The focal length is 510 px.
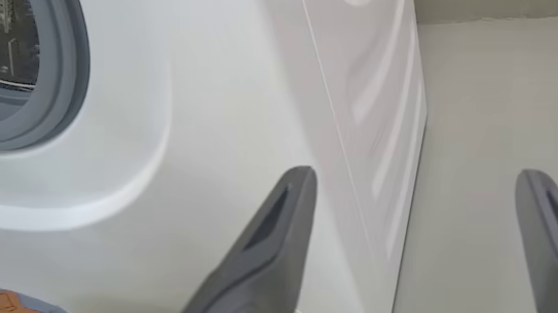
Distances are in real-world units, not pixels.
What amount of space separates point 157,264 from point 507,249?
1.218 ft

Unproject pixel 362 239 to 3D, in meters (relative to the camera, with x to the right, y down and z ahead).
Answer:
(0.071, 0.071, 0.436)

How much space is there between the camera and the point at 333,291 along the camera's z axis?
1.436ft

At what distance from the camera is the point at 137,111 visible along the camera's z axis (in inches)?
14.70

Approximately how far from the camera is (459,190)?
2.124 ft

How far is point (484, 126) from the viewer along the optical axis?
721 millimetres

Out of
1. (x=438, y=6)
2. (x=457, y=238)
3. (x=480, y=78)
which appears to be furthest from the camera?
(x=438, y=6)

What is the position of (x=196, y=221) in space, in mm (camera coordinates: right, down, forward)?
(-60, 49, 417)

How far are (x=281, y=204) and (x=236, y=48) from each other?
0.209 m

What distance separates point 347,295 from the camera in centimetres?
43.7

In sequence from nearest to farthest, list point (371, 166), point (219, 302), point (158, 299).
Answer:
point (219, 302) < point (371, 166) < point (158, 299)

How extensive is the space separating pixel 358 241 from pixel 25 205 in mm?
291

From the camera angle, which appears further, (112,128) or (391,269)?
(391,269)

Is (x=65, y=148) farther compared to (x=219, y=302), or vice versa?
(x=65, y=148)

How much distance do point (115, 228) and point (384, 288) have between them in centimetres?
25.5

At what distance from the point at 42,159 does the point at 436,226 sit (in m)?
0.424

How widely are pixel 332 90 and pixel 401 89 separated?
0.788 feet

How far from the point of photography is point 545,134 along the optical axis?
2.196 ft

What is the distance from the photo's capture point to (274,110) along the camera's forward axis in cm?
31.2

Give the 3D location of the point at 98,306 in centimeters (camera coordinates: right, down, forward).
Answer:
(-17.4, 14.8, 57.2)

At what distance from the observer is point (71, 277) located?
542mm

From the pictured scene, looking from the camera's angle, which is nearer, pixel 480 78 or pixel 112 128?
pixel 112 128

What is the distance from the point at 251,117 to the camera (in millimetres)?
322
